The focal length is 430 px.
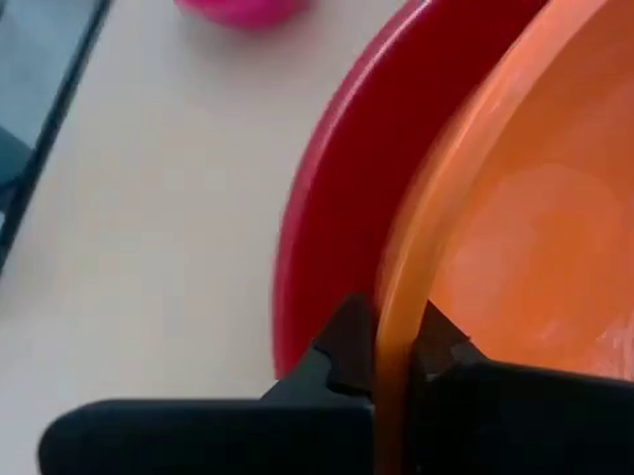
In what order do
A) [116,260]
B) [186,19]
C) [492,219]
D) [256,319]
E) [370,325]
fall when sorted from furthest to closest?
[186,19], [116,260], [256,319], [492,219], [370,325]

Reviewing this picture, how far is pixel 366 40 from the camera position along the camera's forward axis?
30.6 centimetres

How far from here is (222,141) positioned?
1.015 feet

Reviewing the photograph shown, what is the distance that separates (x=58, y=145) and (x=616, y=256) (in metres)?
0.380

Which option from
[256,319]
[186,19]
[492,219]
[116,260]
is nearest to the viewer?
[492,219]

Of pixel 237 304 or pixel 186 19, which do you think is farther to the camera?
pixel 186 19

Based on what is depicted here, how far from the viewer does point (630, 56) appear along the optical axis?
0.113m

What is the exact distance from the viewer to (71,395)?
279 mm

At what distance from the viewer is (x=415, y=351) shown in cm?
7.3

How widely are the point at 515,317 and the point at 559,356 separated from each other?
0.021m

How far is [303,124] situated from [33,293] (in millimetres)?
233

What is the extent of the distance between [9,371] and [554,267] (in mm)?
343

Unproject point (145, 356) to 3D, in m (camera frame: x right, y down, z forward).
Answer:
(-0.112, 0.078, 0.275)

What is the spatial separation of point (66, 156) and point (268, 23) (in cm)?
19.2

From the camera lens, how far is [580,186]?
5.05 inches

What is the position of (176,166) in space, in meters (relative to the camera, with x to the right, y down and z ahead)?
(-0.104, -0.052, 0.313)

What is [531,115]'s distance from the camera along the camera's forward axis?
115 millimetres

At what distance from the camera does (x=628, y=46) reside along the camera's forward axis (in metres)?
0.111

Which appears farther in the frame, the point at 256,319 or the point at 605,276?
the point at 256,319

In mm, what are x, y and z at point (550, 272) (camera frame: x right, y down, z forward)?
(71, 11, 131)

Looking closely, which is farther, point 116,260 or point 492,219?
point 116,260

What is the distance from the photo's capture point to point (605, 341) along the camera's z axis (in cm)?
13.6

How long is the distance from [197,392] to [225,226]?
0.354 feet
